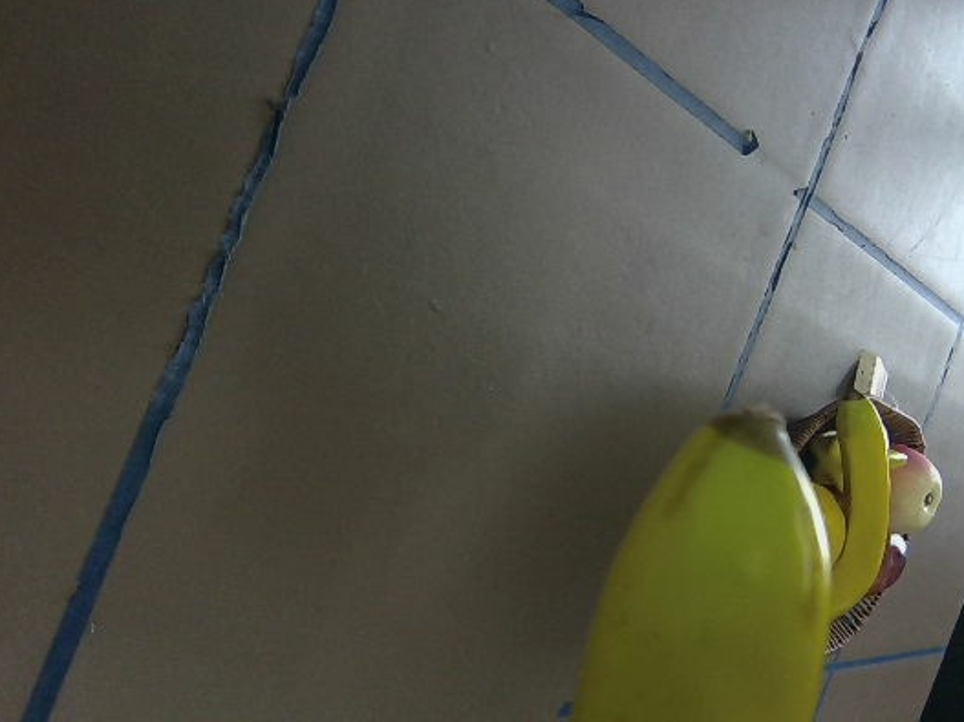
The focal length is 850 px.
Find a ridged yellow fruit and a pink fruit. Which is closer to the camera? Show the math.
Ridged yellow fruit: pixel (860, 430), depth ≈ 62.3 cm
Pink fruit: pixel (917, 488), depth ≈ 71.7 cm
Depths: 62.3 < 71.7
Closer to the camera: ridged yellow fruit
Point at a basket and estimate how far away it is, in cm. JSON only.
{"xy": [900, 428], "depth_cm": 76.6}
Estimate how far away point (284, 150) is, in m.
0.339
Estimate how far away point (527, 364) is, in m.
0.467
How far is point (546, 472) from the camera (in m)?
0.500
